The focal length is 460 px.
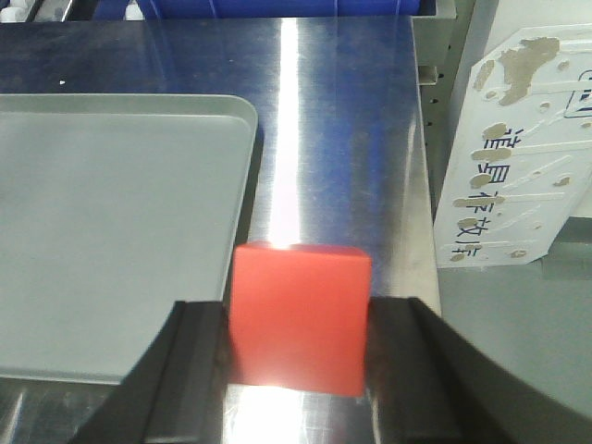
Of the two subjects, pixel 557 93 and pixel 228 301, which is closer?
pixel 228 301

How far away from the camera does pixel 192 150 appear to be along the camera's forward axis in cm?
38.4

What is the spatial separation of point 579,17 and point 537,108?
6.09 inches

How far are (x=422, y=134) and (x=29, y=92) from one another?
38.0 cm

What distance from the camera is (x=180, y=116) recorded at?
1.342ft

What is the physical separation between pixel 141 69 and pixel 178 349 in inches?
16.98

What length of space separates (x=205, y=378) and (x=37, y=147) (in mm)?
388

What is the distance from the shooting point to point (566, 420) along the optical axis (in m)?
0.065

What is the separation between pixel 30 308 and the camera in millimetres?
308

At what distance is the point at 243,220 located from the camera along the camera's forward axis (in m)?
0.339

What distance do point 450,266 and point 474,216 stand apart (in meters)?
0.194

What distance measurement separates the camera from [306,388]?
10.7cm

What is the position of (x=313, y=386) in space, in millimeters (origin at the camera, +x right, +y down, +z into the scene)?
(4, 42, 106)

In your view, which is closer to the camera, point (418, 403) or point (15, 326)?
point (418, 403)

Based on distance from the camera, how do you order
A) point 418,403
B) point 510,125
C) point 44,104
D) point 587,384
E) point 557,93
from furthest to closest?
point 587,384, point 510,125, point 557,93, point 44,104, point 418,403

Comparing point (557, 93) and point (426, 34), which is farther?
point (557, 93)

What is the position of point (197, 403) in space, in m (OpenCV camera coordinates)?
(-0.016, 0.033, 0.076)

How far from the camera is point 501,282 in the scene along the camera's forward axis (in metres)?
1.110

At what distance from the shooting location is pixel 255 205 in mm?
351

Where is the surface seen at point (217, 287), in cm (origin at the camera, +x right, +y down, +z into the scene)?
(-5.0, 5.4, 30.5)

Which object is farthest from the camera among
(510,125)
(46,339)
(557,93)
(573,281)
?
(573,281)

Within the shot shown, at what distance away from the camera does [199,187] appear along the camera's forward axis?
0.360 meters

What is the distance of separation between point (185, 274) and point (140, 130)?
0.155m
